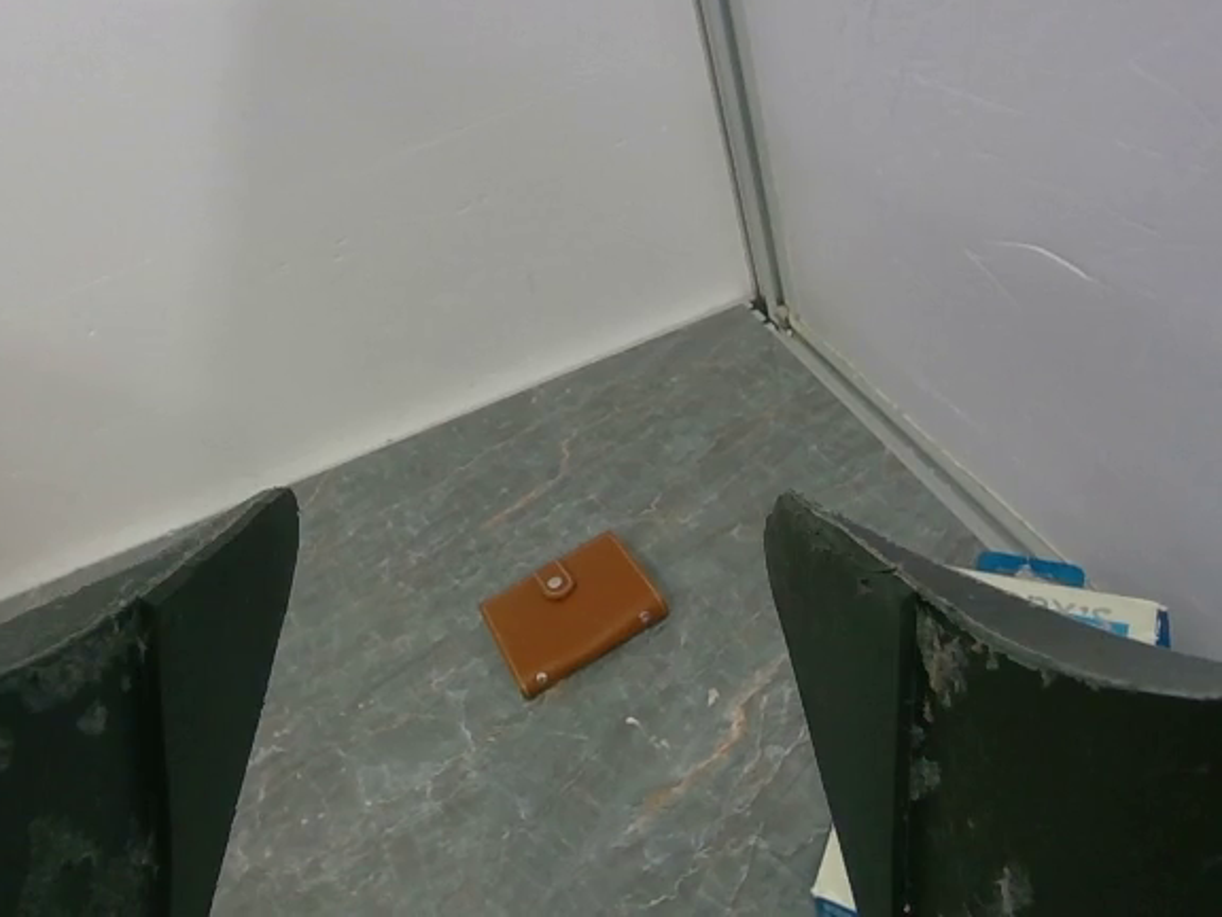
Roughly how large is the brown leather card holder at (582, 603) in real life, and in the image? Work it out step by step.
True size ≈ 10.3 cm
Edge pixels: (501, 653), (641, 570)
Size in the image = √((641 − 501)² + (653 − 570)²) = 163 px
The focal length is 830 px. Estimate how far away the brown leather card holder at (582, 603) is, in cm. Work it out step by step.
Depth = focal length × true size ÷ size in the image = 830 × 10.3 ÷ 163 = 52.4 cm
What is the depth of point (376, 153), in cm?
68.8
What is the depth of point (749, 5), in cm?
62.9
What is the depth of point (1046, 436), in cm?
45.9
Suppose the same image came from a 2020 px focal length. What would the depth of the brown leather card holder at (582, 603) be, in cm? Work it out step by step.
Depth = focal length × true size ÷ size in the image = 2020 × 10.3 ÷ 163 = 127.6 cm
